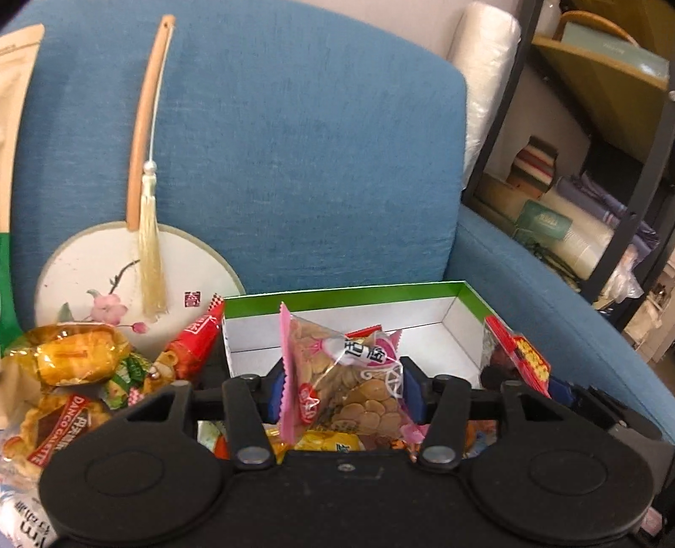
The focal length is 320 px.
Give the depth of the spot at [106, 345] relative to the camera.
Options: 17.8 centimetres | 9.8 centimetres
17.8 centimetres
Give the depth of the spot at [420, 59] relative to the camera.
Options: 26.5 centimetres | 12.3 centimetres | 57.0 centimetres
26.5 centimetres
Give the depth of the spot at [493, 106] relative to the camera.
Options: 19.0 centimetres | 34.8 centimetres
34.8 centimetres
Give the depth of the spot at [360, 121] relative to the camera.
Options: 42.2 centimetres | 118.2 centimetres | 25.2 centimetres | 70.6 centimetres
25.2 centimetres
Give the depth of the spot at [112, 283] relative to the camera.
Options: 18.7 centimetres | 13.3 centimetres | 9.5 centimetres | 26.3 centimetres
18.7 centimetres
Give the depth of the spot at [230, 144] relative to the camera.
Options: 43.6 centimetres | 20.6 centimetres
20.6 centimetres
